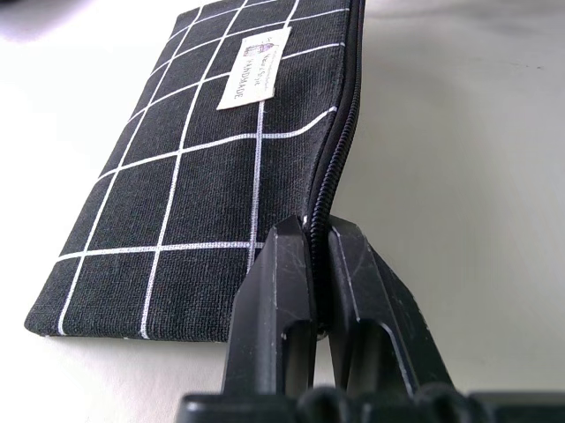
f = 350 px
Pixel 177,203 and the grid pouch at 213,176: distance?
17 millimeters
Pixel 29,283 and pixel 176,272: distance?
80 millimeters
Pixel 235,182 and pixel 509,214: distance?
115 millimeters
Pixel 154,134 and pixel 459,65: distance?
177 millimeters
